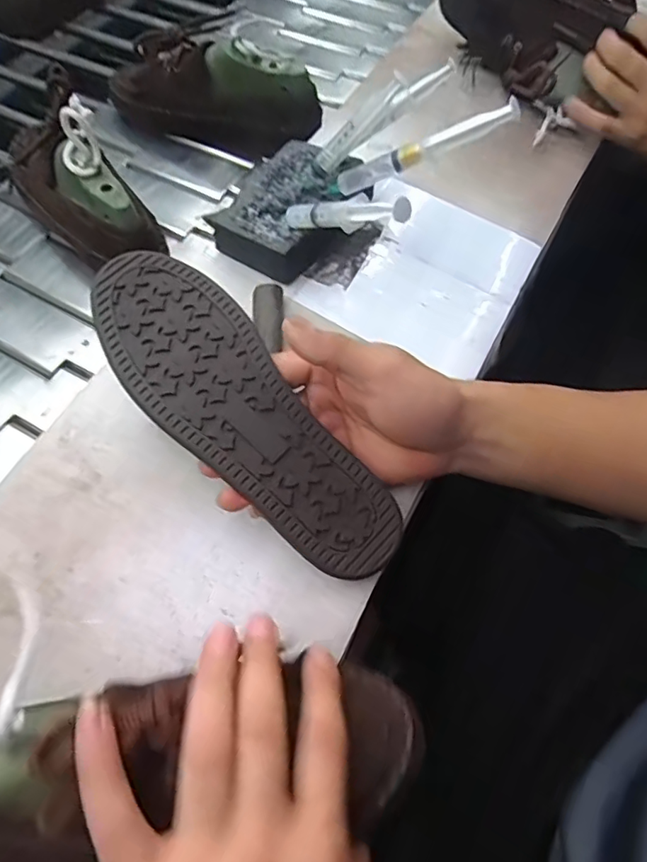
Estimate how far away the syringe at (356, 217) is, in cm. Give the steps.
Edges: (287, 224), (412, 210)
Real size ≈ 8.8 cm
Size in the image = √((412 − 287)² + (224 − 210)²) = 126 px
Focal length ≈ 550 px
Distance = focal length × real size ÷ size in the image = 550 × 8.8 ÷ 126 = 38.4 cm
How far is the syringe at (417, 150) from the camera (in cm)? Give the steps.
Edges: (337, 188), (519, 107)
Real size ≈ 14.5 cm
Size in the image = √((519 − 337)² + (188 − 107)²) = 199 px
Distance = focal length × real size ÷ size in the image = 550 × 14.5 ÷ 199 = 40.1 cm
